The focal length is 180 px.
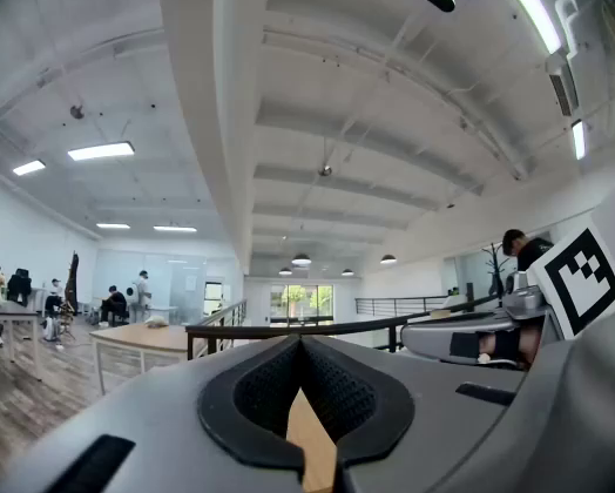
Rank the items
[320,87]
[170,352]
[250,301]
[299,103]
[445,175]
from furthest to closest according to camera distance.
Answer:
[250,301] > [445,175] > [299,103] > [320,87] > [170,352]

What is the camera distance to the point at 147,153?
7.969ft

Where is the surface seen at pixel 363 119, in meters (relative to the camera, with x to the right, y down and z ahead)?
(0.856, -1.903, 2.290)

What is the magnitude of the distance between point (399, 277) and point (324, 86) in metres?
6.145

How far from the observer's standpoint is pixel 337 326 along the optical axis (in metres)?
1.204

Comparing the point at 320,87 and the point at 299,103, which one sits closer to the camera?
the point at 320,87

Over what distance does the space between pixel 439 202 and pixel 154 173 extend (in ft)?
25.486

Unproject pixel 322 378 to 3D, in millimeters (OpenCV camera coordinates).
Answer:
(9, 71, 83)

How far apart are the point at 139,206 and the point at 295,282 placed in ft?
18.582

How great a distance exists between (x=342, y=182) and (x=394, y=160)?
1.250 meters

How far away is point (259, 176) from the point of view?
3486 mm

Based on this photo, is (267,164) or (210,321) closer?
(210,321)

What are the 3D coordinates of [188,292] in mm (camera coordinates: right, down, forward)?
(-3566, 1400, 4572)

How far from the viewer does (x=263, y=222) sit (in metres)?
5.554

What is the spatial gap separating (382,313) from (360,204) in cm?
404.2

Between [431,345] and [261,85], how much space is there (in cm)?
275.6

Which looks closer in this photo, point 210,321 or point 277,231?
point 210,321

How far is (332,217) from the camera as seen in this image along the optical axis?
17.521ft

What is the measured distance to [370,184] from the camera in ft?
13.518

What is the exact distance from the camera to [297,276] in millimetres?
6330

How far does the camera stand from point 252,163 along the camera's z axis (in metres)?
3.151

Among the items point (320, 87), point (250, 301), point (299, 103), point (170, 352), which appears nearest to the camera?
point (170, 352)

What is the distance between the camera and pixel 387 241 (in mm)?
6550
